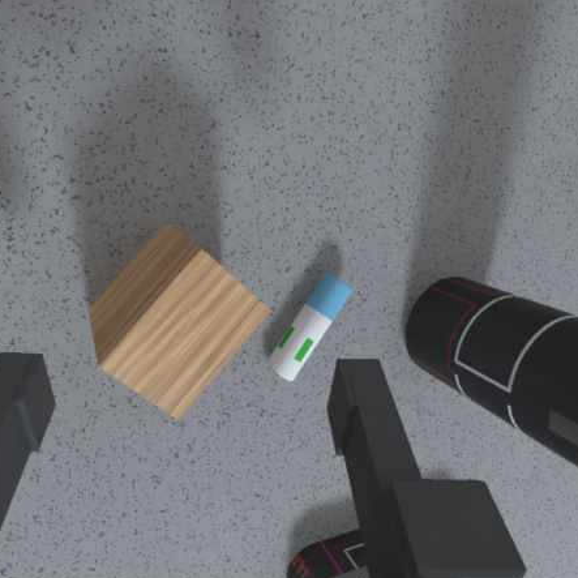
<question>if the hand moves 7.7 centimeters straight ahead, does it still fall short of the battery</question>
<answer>no</answer>
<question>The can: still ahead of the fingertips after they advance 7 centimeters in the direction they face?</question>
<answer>no</answer>
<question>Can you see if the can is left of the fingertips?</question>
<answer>no</answer>
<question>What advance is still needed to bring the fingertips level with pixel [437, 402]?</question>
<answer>8 centimeters</answer>
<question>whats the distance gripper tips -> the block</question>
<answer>2 centimeters</answer>
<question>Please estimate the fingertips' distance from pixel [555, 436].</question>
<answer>13 centimeters</answer>
